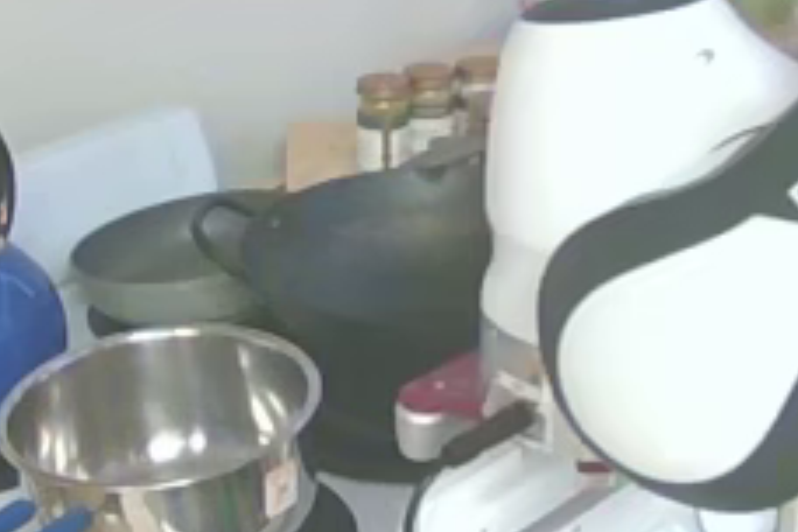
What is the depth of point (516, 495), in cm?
52.6
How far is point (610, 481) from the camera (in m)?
0.576
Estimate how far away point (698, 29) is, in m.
0.470
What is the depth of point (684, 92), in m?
0.474
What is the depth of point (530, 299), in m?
0.523
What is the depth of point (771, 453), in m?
0.381
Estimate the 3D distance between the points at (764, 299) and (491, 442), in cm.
17.6
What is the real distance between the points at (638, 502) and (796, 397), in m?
0.233
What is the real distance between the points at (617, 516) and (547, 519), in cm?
4.9
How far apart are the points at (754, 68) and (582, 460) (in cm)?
17.4
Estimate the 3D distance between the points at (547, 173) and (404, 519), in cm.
14.7
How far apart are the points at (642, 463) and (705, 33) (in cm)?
15.7
